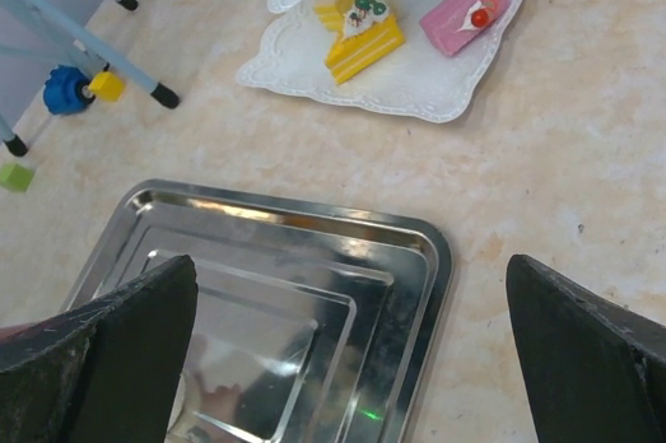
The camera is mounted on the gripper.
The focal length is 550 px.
[request] how far left-right is the pink pastry at [467, 10] relative to the hand
In mm, please.
[reply] 85 right
[request] gripper pushed 180 mm where it points... still short of the yellow pastry at [371, 36]?
[reply] Yes.
[request] How far ahead of the fingertips is the steel tray at [322, 276], measured along the gripper's pointing direction (mm)? Digits only.
[reply] 135
[request] Lateral offset direction of the steel tray at [322, 276] relative to the TCP: left or right?
[reply] left
[request] The pink pastry at [467, 10] — how far ahead of the fingertips along the approach axis (mm)? Digits only.
[reply] 307
